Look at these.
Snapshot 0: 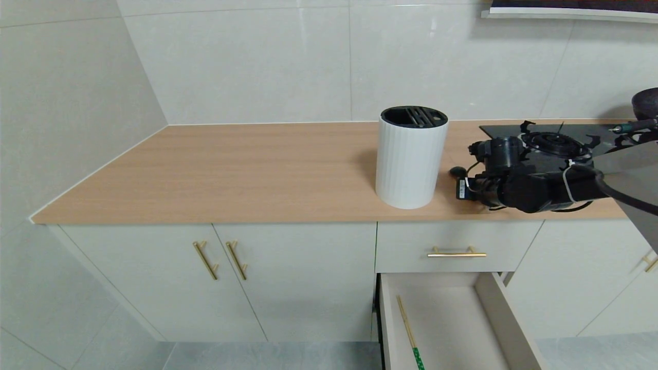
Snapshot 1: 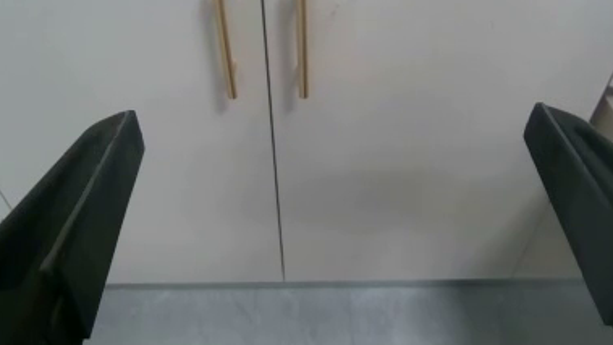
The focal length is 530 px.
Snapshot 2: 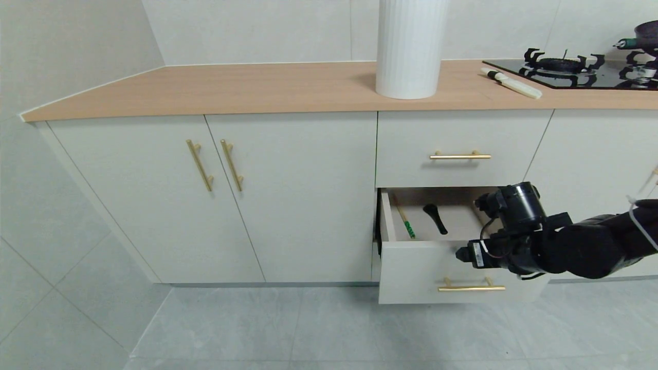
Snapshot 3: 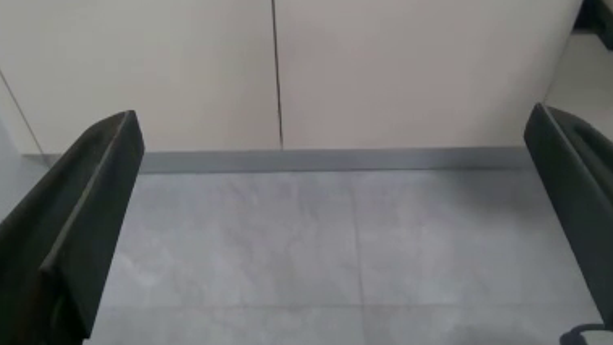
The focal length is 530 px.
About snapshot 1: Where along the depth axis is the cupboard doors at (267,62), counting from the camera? About 57.7 cm from the camera.
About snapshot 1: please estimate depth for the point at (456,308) Somewhere near 103.3 cm.
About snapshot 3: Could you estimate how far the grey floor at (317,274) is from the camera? It's 84.8 cm away.
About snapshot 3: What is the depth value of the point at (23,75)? The camera is 74.0 cm from the point at (23,75).
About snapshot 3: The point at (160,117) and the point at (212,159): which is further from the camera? The point at (212,159).
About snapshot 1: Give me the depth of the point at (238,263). 89.8 cm.
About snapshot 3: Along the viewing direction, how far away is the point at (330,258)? It's about 86.8 cm away.
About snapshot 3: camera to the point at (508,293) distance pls The camera is 82.3 cm from the point at (508,293).
